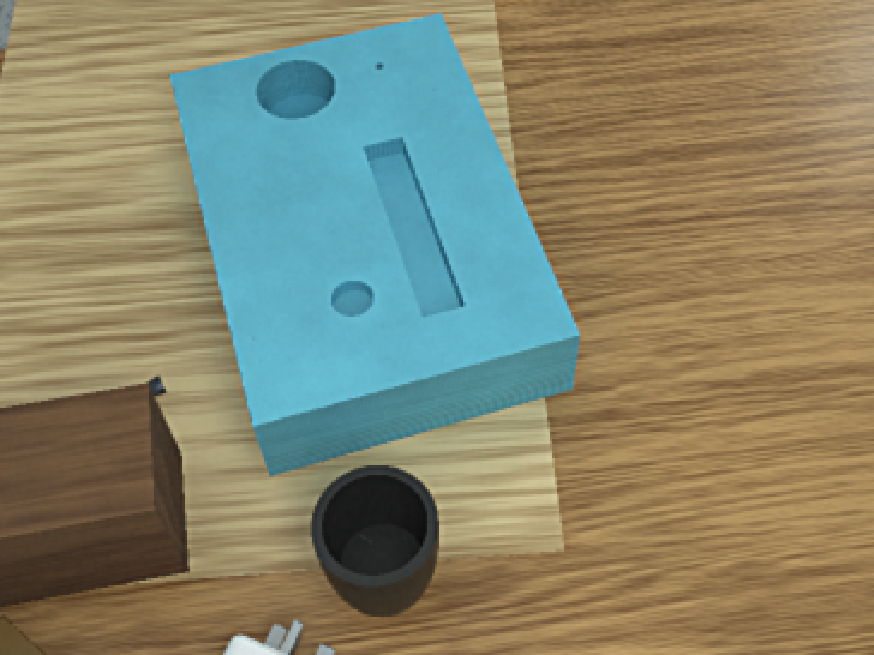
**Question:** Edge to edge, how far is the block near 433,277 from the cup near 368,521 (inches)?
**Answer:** Roughly 1.3 inches

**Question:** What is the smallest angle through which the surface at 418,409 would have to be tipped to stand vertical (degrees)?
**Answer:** Roughly 0°

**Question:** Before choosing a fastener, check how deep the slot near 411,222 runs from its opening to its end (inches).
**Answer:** Roughly 0.5 inches

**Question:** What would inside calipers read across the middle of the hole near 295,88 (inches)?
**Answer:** Roughly 1.6 inches

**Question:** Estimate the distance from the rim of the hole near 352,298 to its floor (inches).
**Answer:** Roughly 0.3 inches

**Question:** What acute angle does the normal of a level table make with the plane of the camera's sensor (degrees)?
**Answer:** Roughly 59°

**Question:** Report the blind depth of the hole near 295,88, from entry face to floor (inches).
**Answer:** Roughly 1.1 inches

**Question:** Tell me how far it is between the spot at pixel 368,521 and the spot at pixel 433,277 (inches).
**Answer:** Roughly 4.6 inches

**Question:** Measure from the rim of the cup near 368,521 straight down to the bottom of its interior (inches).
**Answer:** Roughly 1.8 inches

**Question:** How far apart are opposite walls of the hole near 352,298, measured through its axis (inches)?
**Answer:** Roughly 0.8 inches

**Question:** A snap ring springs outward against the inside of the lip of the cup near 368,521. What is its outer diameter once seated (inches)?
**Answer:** Roughly 1.7 inches

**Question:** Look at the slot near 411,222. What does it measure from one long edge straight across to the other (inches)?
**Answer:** Roughly 0.8 inches

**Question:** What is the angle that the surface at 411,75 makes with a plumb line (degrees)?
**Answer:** Roughly 90°

